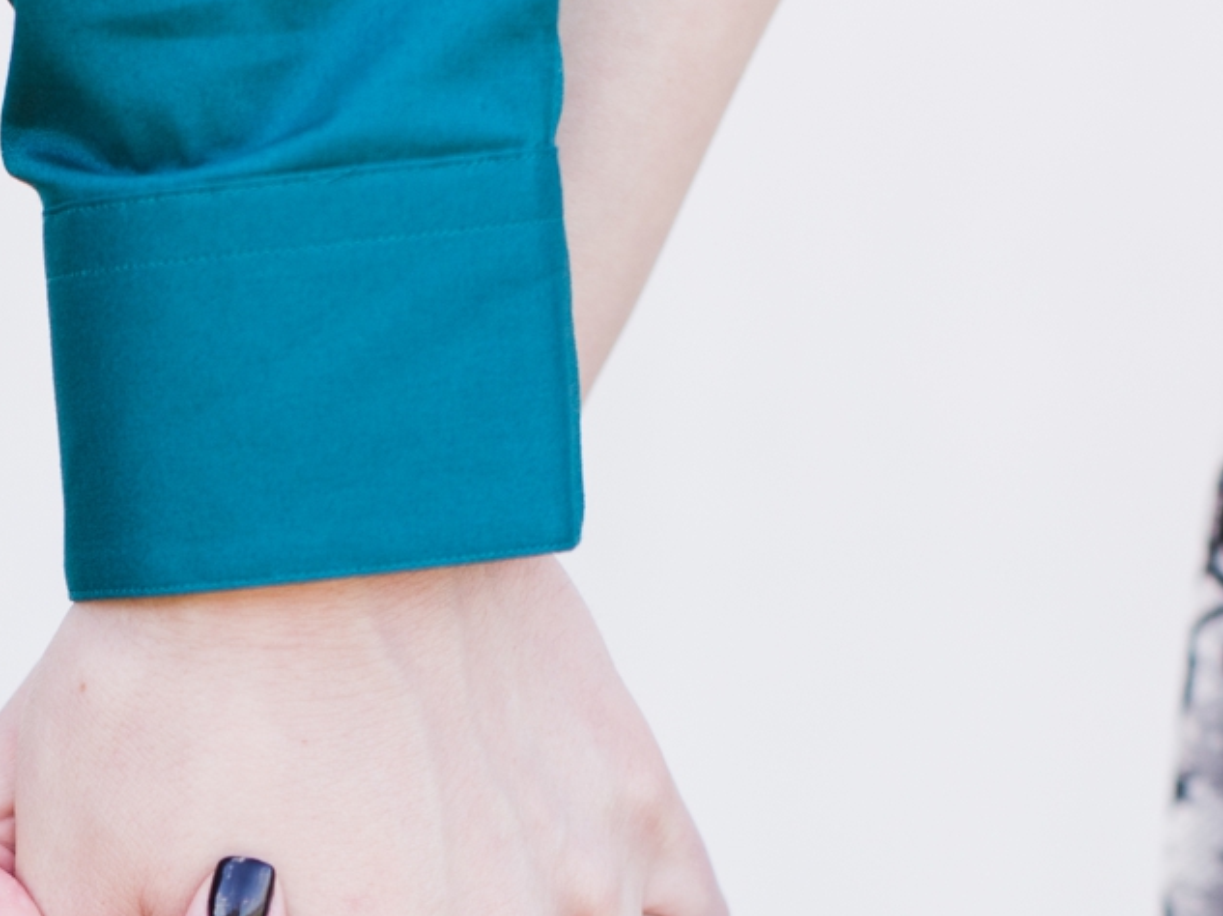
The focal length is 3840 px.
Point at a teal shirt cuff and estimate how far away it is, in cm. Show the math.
Location: (313, 375)
Edge pixels: (62, 418), (570, 327)
Apparent size = √((570 − 62)² + (418 − 327)²) = 516 px
Physical size ≈ 9.5 cm
Distance = focal length × physical size / apparent size = 3840 × 9.5 / 516 = 70.7 cm
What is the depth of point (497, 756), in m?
0.751
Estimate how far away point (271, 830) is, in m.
0.729
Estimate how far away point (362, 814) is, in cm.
72.8
